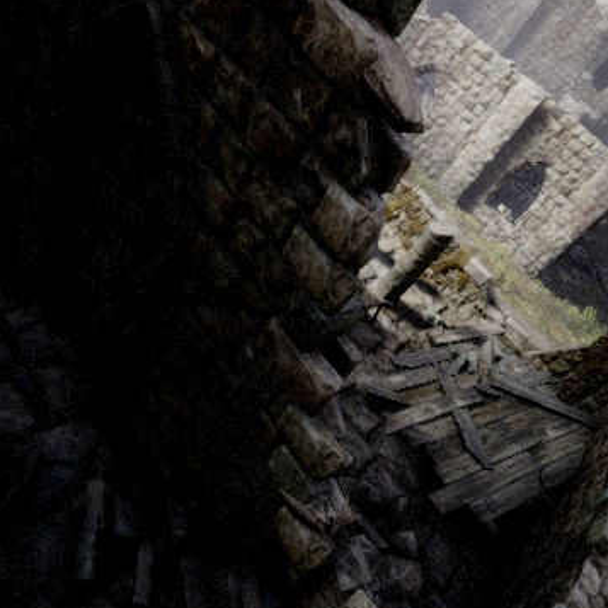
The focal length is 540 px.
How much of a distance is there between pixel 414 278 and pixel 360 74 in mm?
8365

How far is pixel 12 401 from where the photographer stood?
6294 millimetres

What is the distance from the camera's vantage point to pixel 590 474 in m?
8.90

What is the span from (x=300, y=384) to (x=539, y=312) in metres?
19.6

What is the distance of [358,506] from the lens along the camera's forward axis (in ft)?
24.5

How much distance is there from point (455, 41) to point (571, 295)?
1282 cm

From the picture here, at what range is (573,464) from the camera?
9743 mm

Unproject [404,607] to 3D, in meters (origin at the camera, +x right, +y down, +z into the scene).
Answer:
(1.19, 3.54, 6.17)

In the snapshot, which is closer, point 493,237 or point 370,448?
point 370,448

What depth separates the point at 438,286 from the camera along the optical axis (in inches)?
550

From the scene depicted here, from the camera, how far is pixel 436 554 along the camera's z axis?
789 centimetres

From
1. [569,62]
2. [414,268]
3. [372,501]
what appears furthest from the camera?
[569,62]

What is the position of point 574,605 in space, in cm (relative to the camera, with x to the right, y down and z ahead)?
(305, 338, 581)

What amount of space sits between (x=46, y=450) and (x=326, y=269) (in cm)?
401

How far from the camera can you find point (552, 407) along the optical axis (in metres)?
10.8

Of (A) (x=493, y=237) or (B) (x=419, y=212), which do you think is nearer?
(B) (x=419, y=212)

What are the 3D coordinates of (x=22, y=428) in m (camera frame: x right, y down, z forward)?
(-3.04, 1.37, 6.12)

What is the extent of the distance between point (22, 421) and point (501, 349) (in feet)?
31.4

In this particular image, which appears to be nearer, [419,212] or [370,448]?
[370,448]

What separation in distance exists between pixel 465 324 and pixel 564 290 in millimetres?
15111

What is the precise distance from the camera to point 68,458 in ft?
20.1

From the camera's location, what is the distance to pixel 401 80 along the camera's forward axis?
12.1 ft

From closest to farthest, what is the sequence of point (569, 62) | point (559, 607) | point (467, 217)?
point (559, 607) → point (467, 217) → point (569, 62)
